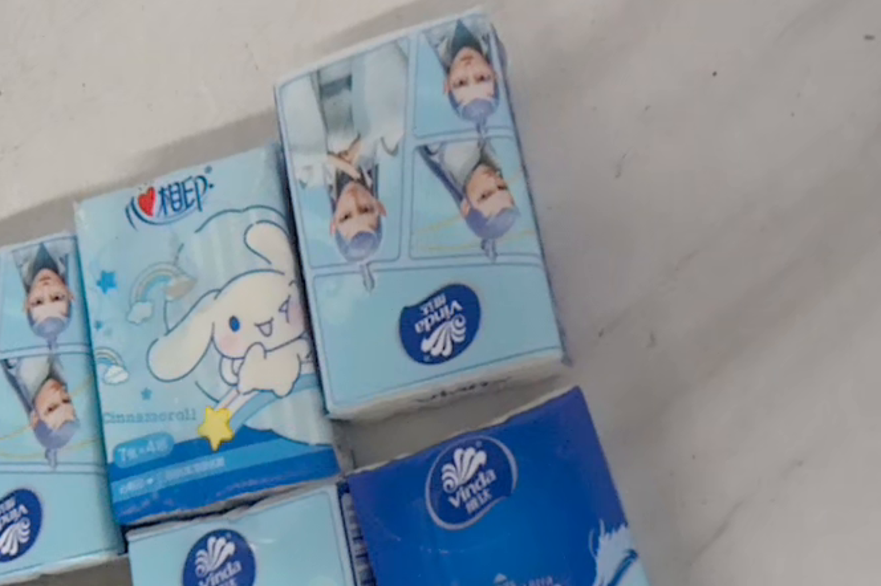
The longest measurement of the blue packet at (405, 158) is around 0.075 meters.
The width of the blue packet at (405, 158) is 0.051 meters.
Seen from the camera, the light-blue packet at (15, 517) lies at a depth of 0.204 meters.
